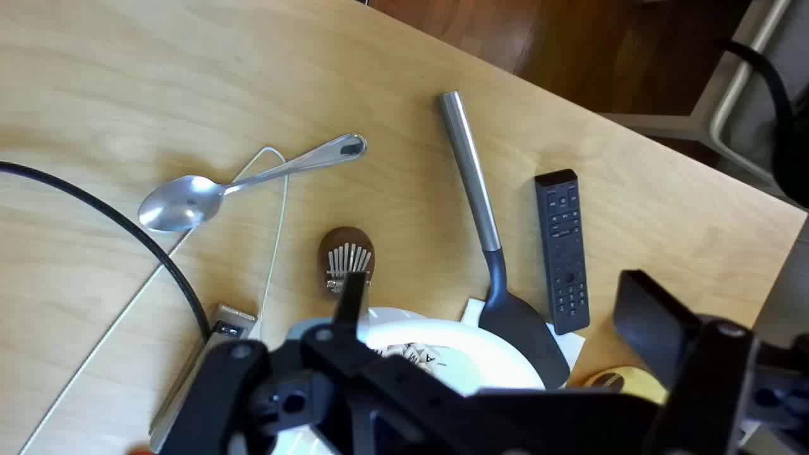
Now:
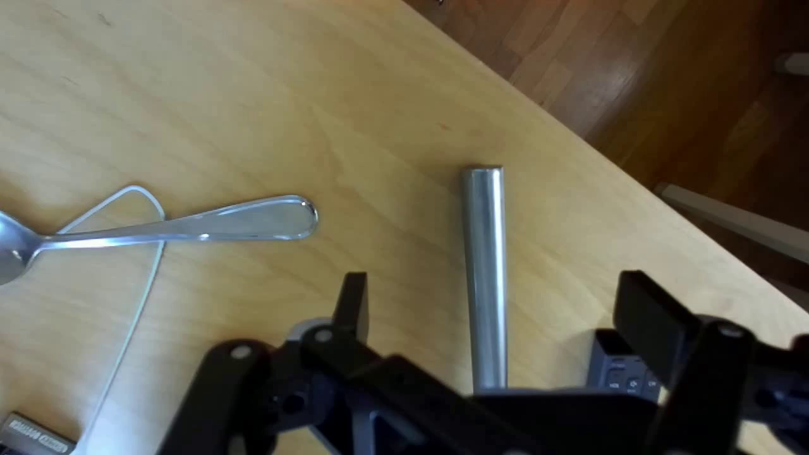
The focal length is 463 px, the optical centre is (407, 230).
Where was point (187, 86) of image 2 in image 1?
[284, 84]
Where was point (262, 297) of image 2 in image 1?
[345, 199]
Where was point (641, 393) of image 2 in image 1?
[569, 204]
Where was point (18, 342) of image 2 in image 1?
[217, 256]
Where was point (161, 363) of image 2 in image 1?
[296, 253]
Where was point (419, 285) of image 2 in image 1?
[429, 172]
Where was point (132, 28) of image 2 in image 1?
[252, 59]
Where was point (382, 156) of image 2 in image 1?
[393, 100]
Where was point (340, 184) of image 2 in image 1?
[373, 121]
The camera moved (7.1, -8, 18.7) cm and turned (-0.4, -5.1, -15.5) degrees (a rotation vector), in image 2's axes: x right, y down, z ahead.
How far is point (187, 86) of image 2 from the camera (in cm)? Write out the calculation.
Same point in image 1: (284, 84)
Lens distortion: small
Corrected for the turn = (284, 84) rotated by (0.4, 5.1, 15.5) degrees = (369, 61)
Parallax in x = 369 - 187 = 182 px
Pixels from centre = 369 - 407 = -38 px
Depth = (focal length * move right - pixels from centre * move ahead) / parallax = (463 * 7.1 - (-38) * 18.7) / 182 = (3287.3 - (-710.6)) / 182 = 3997.9 / 182 = 22.0 cm
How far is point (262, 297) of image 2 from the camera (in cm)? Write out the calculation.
Same point in image 1: (345, 199)
Lens distortion: small
Corrected for the turn = (345, 199) rotated by (0.4, 5.1, 15.5) degrees = (397, 186)
Parallax in x = 397 - 262 = 135 px
Pixels from centre = 397 - 407 = -10 px
Depth = (focal length * move right - pixels from centre * move ahead) / parallax = (463 * 7.1 - (-10) * 18.7) / 135 = (3287.3 - (-187)) / 135 = 3474.3 / 135 = 25.7 cm
